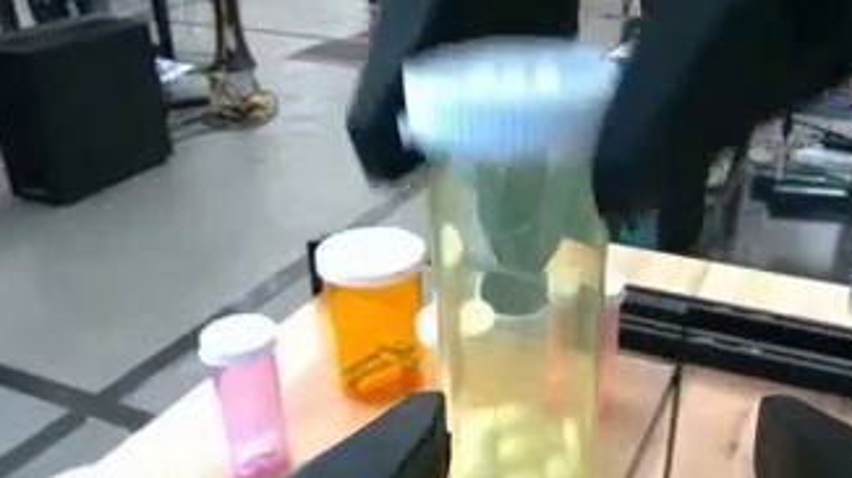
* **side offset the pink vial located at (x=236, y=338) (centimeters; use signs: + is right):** -12.1
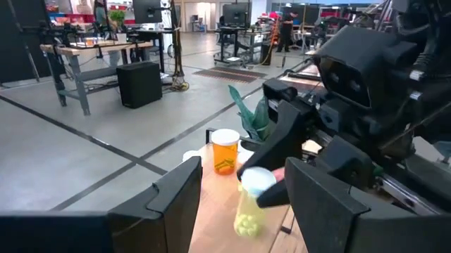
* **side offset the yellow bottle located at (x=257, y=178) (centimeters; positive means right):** 1.2
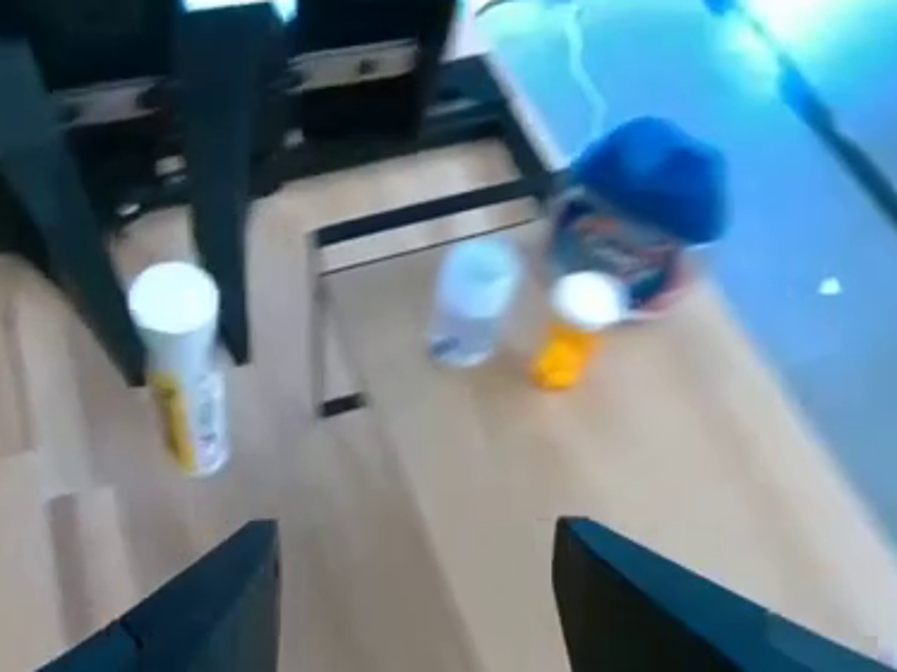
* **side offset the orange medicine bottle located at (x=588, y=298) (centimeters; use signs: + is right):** 8.7
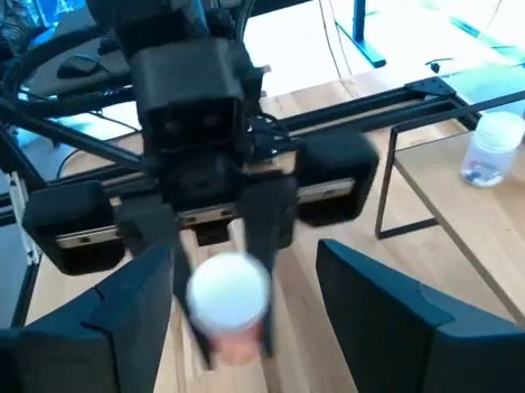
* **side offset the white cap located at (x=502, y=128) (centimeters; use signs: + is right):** 22.2
